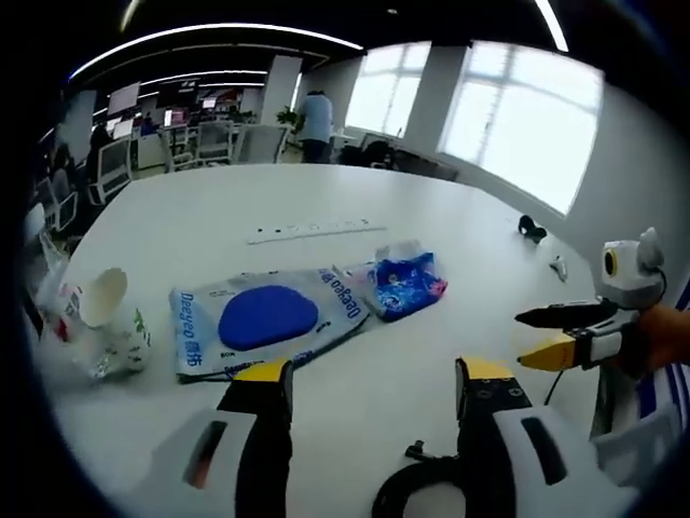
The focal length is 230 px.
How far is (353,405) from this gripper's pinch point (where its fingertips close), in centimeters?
9.0

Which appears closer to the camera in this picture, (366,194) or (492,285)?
(492,285)

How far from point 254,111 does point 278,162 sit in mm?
4242

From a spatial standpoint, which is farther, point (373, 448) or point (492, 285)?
point (492, 285)

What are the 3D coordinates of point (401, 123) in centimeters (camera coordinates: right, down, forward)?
(53.7, -216.5, 296.9)

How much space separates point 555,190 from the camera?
1.568 meters

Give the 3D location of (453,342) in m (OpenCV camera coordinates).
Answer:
(0.111, 0.098, 0.266)

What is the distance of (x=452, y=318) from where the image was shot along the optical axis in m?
0.303

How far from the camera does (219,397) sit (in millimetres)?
142

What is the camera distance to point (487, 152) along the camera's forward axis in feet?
6.802

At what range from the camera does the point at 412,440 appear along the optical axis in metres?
0.155

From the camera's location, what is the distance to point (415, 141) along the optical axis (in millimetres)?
2766

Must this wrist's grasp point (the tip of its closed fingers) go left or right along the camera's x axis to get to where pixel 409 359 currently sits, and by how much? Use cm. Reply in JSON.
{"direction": "right", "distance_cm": 4.9}

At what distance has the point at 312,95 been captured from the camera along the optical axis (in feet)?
7.583

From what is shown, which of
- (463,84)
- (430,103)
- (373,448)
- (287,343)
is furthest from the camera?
(430,103)

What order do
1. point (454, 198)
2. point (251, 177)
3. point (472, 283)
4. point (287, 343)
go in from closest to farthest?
point (287, 343) < point (472, 283) < point (251, 177) < point (454, 198)

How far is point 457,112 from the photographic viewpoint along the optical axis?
220.4cm

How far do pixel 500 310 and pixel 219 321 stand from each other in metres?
0.418

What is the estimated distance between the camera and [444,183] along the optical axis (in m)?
1.278

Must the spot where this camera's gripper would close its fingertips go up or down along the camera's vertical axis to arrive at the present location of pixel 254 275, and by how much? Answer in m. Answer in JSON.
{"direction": "up", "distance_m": 0.038}

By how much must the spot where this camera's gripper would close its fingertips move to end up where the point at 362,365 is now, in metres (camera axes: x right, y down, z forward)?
(-0.001, 0.049, 0.090)

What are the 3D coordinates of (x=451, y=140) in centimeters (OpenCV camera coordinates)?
(105.4, -155.1, 239.3)

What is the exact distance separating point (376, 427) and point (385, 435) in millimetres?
11

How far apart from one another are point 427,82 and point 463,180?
61.27 inches

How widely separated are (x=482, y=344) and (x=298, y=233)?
0.348 metres

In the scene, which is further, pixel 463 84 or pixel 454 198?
pixel 463 84

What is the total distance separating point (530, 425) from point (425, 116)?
10.889 feet
